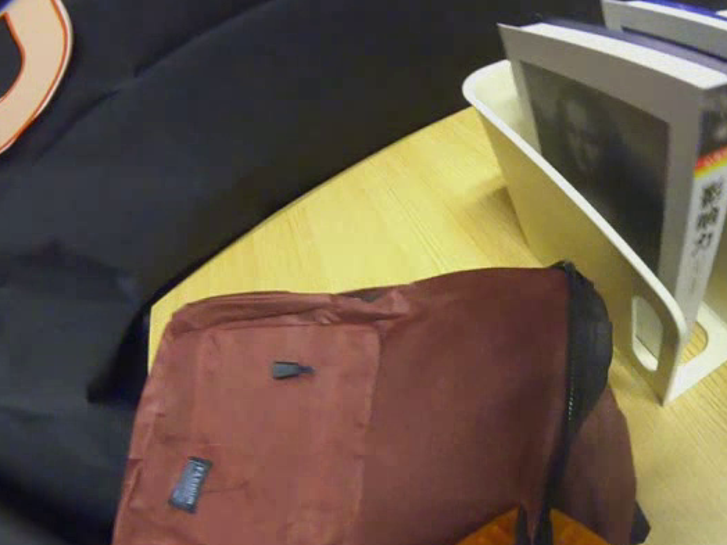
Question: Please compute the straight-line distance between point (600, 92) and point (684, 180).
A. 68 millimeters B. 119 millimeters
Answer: A. 68 millimeters

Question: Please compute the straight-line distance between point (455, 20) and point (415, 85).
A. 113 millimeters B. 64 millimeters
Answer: A. 113 millimeters

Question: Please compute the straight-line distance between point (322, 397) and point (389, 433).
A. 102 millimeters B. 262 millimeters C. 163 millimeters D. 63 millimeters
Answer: D. 63 millimeters

